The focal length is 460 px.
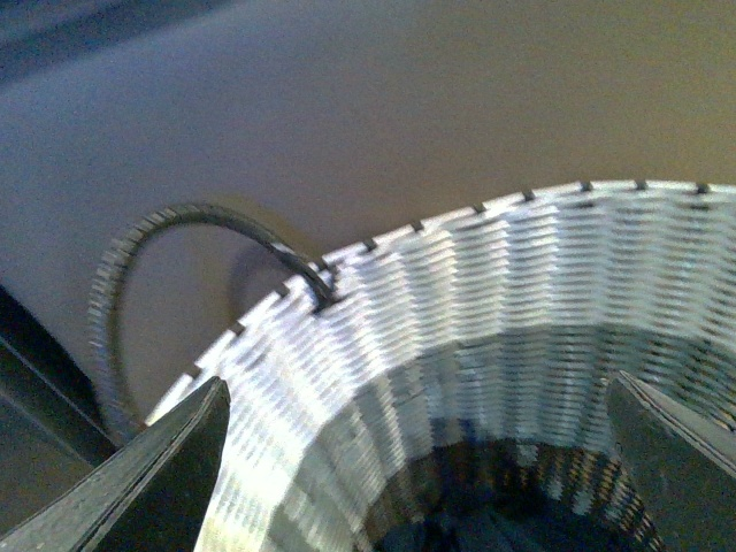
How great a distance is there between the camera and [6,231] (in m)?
0.275

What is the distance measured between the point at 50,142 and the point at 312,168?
0.473 feet

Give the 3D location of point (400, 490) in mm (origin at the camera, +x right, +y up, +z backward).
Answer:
(30, -198, -432)

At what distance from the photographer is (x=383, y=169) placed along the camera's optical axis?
284 millimetres

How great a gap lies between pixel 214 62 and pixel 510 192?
0.195 meters

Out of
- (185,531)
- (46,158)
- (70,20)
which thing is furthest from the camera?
(46,158)

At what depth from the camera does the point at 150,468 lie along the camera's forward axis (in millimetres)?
72

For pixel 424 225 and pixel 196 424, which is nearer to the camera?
pixel 196 424

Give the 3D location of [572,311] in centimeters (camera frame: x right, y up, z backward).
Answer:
(15.7, -2.3, -35.2)

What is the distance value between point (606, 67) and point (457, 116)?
91mm

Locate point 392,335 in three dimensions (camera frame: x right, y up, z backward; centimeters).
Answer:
(1.8, -4.0, -34.2)

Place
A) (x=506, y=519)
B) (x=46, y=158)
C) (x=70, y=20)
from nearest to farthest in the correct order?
1. (x=70, y=20)
2. (x=46, y=158)
3. (x=506, y=519)

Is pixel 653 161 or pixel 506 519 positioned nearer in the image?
pixel 653 161

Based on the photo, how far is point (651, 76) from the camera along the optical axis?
27.0 centimetres

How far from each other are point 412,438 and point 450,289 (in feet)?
0.538

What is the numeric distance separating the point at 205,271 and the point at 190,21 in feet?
0.490

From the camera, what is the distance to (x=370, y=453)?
388mm

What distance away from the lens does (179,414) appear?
8.6 cm

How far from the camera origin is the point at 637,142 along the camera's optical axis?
11.50 inches

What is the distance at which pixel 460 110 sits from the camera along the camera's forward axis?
27.1 cm

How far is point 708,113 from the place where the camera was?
0.941ft

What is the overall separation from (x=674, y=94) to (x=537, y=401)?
262mm

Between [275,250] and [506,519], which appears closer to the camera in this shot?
[275,250]
